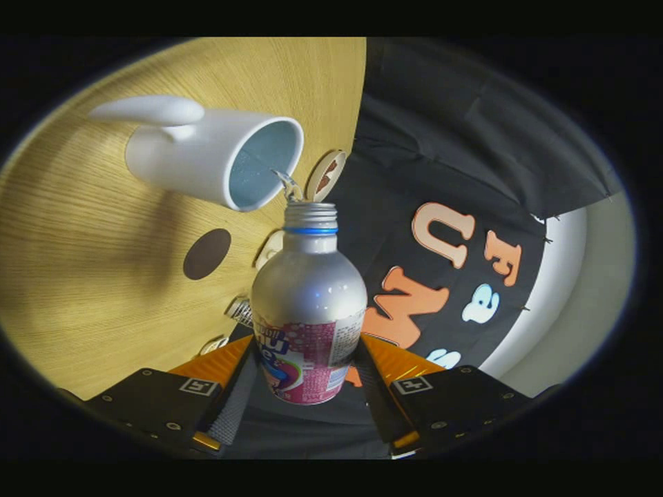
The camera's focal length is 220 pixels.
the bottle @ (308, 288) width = 6.0 centimeters
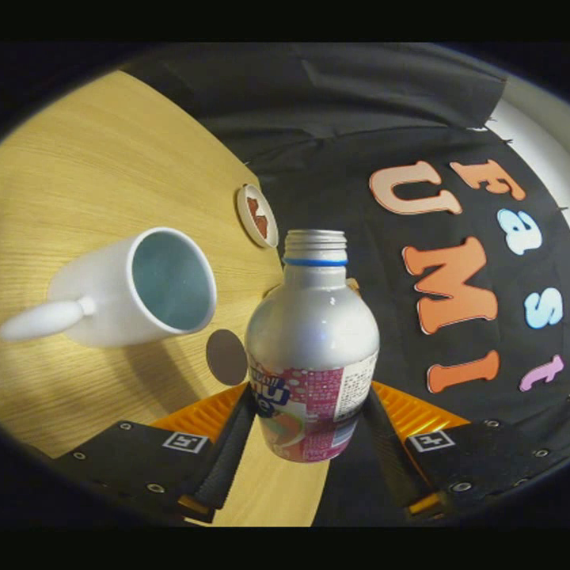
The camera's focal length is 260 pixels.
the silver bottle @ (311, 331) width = 6.0 centimeters
